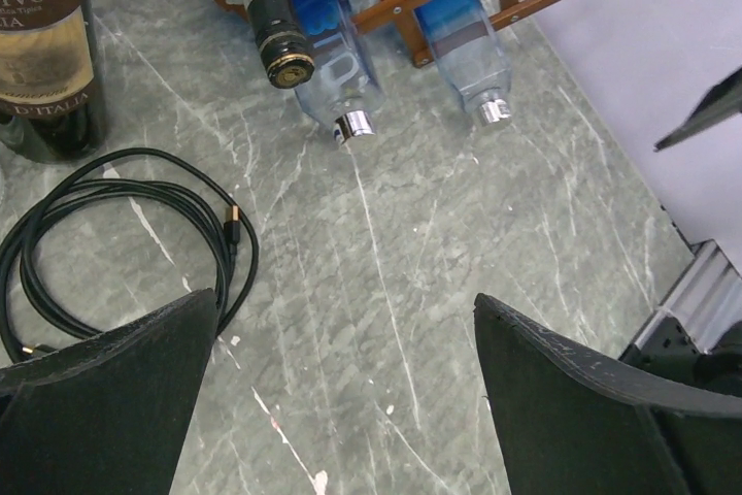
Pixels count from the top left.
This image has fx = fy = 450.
If the wine bottle at (15, 43) were moved to exactly where the blue bottle at (471, 59) is, would it look bigger in the photo?
=> no
Scanning the camera image from right to left, does the wine bottle at (15, 43) show up earlier than the gripper?
=> no
If a scanner read the photo column by column starting from the right, which would it reach first: the blue bottle at (471, 59) or the cap at (352, 126)?
=> the blue bottle
If the blue bottle at (471, 59) is pushed straight away from the cap at (352, 126), which way does the blue bottle at (471, 59) slide in the image, left or right?
=> right
Which of the wine bottle at (15, 43) or the blue bottle at (471, 59) could the wrist camera touch with a shorter straight move?
=> the wine bottle
